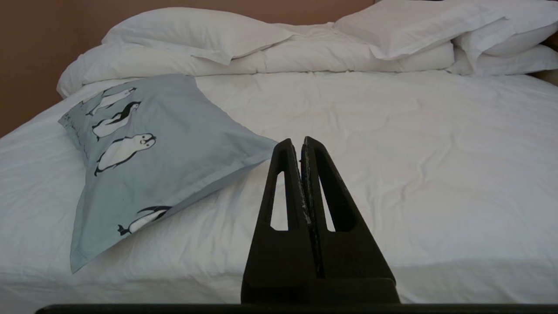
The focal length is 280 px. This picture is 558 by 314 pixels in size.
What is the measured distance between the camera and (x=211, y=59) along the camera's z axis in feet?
3.664

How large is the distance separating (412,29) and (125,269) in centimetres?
130.3

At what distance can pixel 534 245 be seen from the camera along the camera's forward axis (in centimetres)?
50.1

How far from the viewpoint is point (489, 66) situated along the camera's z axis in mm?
1215

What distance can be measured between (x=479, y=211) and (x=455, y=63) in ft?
3.206

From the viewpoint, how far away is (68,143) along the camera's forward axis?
2.403 ft

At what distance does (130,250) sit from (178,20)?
1092 millimetres

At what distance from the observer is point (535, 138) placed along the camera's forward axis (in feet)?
2.579

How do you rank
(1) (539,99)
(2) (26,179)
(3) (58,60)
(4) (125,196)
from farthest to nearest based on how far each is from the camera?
1. (3) (58,60)
2. (1) (539,99)
3. (2) (26,179)
4. (4) (125,196)

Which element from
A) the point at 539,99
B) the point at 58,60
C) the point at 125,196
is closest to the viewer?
the point at 125,196

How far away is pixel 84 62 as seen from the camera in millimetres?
1134

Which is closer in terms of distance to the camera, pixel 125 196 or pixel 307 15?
pixel 125 196

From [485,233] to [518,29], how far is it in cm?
106.1

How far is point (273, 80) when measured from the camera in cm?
118.1

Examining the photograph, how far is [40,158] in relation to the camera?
674mm

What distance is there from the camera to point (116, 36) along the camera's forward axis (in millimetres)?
1309

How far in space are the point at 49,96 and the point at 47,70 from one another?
0.175 m

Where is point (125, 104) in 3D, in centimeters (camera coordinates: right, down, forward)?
(-33.1, -12.0, 60.2)

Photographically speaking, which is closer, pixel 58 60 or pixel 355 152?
pixel 355 152

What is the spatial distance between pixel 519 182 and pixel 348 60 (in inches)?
32.55

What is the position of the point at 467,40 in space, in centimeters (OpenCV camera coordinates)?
(80.9, -51.5, 118.9)

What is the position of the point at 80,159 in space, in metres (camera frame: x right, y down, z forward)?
(-0.480, -0.001, 0.677)

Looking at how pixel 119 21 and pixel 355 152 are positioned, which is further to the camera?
pixel 119 21
